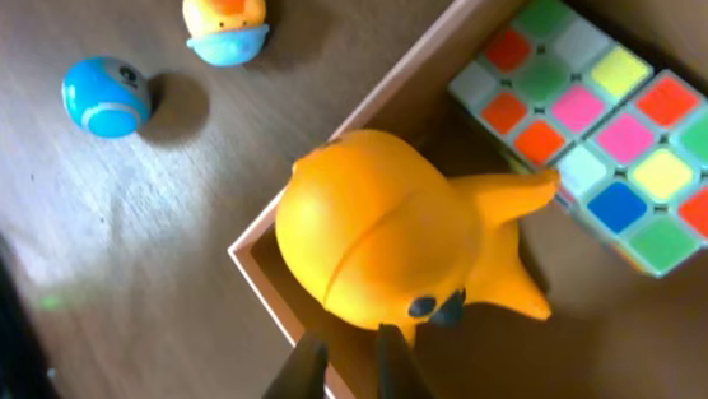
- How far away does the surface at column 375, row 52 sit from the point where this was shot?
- Roughly 26.7 centimeters.
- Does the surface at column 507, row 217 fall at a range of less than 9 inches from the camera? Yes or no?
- Yes.
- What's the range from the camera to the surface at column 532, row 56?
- Roughly 17.6 centimeters.
